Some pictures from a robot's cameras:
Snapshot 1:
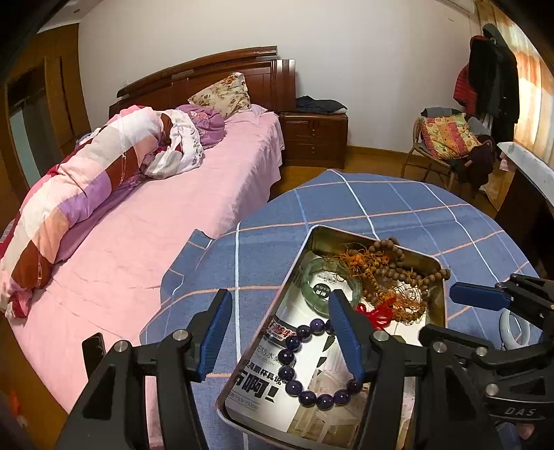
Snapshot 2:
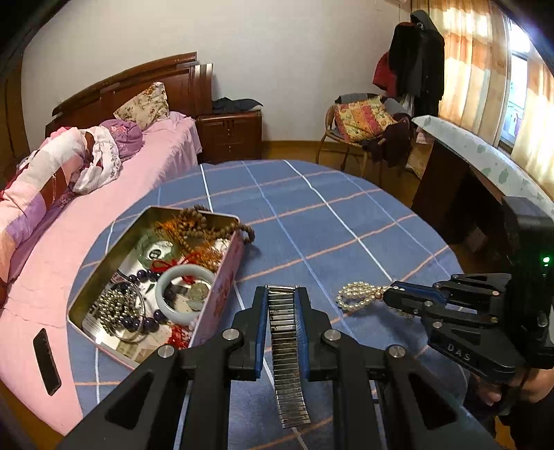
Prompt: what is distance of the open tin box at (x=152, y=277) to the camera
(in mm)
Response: 219 mm

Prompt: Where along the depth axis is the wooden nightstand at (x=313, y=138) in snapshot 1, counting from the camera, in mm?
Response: 1545 mm

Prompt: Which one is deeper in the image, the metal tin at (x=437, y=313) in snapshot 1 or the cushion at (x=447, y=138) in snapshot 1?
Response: The cushion

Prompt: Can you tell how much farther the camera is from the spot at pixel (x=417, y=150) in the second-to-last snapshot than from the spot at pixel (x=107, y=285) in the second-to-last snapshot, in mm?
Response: 709 mm

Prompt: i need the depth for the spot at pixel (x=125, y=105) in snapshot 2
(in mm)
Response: 1139 mm

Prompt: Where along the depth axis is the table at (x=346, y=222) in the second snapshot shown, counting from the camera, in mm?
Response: 325 mm

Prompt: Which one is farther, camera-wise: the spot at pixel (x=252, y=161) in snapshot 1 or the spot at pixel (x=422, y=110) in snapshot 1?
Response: The spot at pixel (x=422, y=110) in snapshot 1

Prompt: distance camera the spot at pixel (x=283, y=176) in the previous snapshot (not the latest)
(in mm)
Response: 1613 mm

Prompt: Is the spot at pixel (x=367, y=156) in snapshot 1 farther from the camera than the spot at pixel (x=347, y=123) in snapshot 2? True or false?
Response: True

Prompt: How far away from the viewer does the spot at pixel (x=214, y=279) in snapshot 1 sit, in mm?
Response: 223 mm

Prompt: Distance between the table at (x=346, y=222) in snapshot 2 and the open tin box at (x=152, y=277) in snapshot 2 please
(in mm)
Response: 287 mm

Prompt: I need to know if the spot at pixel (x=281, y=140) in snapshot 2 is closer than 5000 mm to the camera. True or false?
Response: True

